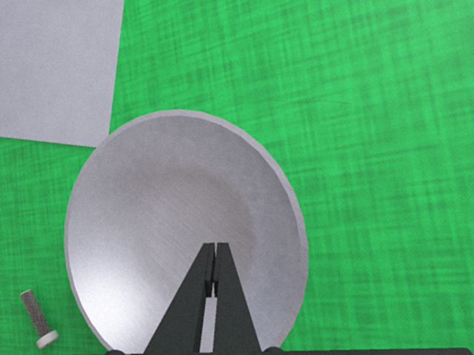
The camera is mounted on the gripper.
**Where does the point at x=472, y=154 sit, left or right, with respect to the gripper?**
right

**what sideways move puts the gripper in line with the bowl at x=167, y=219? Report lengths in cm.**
left by 3.4 cm

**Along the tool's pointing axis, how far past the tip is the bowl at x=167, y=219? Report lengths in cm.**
about 4.4 cm

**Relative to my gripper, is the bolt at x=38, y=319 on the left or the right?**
left

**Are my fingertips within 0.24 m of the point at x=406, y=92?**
yes

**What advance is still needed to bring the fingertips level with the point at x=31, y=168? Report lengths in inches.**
about 3.8 in

